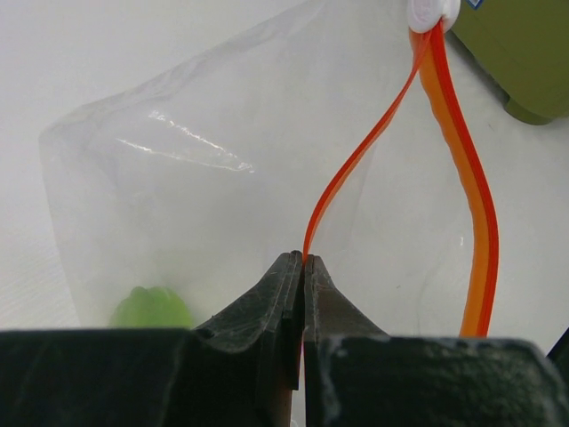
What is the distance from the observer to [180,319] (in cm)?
31.9

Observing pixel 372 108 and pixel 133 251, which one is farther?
pixel 372 108

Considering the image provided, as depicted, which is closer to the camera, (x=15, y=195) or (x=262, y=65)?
(x=15, y=195)

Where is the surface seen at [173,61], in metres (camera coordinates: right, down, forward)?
(-0.113, -0.156, 0.408)

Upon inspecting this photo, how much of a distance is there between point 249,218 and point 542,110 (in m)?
0.365

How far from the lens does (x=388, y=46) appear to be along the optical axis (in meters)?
0.468

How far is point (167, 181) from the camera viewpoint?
0.362 metres

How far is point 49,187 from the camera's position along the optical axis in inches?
13.48

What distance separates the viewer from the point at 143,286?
0.331 meters

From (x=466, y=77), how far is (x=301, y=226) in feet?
0.992

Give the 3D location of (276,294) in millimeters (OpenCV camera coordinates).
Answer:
(-2, 21, 101)

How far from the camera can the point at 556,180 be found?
0.438 metres

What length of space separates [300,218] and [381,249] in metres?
0.084

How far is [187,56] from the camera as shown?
413 millimetres

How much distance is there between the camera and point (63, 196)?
34.2 centimetres

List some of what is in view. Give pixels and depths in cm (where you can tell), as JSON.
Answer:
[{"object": "clear crinkly zip-top bag", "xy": [201, 178]}, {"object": "thin red-orange zipper strip", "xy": [484, 206]}, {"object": "green round toy slice", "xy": [152, 307], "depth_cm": 31.8}]

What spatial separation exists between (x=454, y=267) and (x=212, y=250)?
0.237 m

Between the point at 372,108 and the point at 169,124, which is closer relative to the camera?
the point at 169,124
